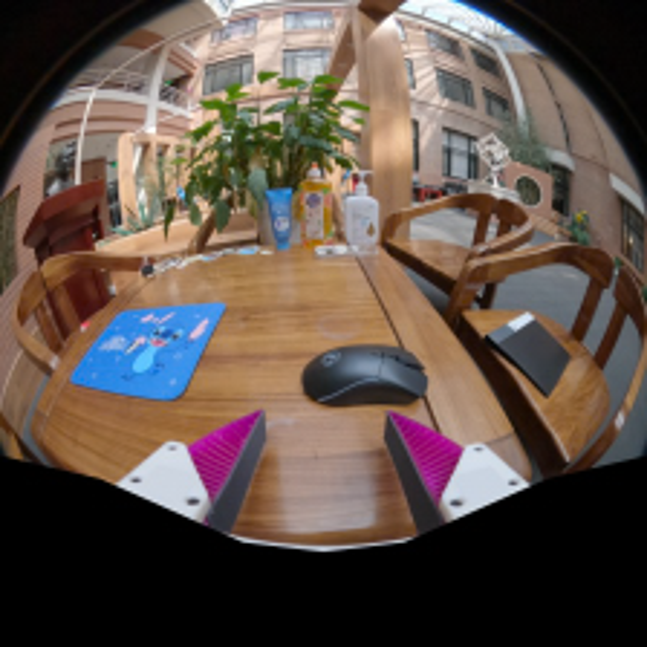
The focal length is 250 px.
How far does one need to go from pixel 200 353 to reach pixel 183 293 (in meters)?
0.225

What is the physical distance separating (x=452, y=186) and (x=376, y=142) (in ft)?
19.368

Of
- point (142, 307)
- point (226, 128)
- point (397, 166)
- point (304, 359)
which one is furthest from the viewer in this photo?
point (397, 166)

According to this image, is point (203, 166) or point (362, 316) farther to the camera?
point (203, 166)

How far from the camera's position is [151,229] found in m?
1.938

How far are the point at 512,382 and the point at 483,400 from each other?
34.3 cm

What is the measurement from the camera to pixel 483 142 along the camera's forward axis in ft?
12.698

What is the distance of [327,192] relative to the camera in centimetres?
55.4

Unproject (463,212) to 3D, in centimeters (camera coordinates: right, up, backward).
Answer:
(339.2, 268.1, -502.1)

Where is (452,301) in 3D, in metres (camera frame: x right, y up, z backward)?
(0.390, 0.064, -0.699)

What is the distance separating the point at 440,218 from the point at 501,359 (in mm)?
4526

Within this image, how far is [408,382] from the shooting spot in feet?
0.721

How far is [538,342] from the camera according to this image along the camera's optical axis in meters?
0.498

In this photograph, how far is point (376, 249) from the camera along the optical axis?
597mm

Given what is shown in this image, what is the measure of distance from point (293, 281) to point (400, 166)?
4.837 ft

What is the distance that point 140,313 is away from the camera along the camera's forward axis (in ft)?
1.259

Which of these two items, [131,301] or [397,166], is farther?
[397,166]

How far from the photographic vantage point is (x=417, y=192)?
5.759 metres

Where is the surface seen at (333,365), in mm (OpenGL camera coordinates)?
(9, -39, -230)

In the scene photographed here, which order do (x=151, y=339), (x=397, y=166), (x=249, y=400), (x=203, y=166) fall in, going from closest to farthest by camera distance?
(x=249, y=400) < (x=151, y=339) < (x=203, y=166) < (x=397, y=166)

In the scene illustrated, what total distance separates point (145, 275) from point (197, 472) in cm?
67.4

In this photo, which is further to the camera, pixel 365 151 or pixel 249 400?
pixel 365 151

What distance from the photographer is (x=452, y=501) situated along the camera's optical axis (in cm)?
6.2
